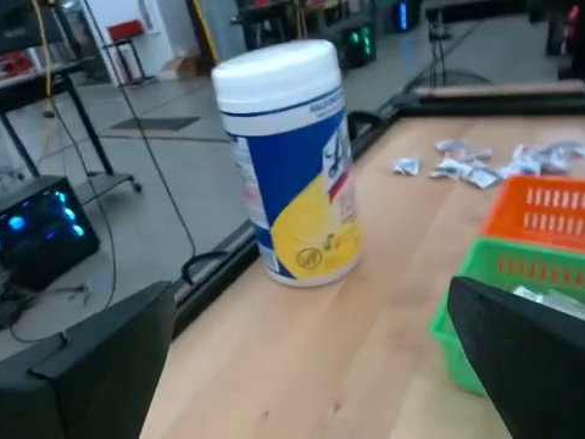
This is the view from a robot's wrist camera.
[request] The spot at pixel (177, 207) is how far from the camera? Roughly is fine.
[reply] The camera is 8 feet from the spot at pixel (177, 207).
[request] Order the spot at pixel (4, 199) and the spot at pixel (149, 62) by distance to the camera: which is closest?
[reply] The spot at pixel (4, 199) is nearer the lens.
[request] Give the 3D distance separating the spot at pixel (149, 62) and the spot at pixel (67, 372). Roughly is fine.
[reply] About 19 feet, straight-line.
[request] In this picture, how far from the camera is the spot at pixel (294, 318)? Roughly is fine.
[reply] It's roughly 1 foot from the lens.
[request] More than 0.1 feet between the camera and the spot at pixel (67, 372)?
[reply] Yes.
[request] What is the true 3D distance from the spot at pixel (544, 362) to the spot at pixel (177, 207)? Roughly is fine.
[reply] Looks like 8 feet.
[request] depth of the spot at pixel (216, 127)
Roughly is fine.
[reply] I'd say 12 feet.
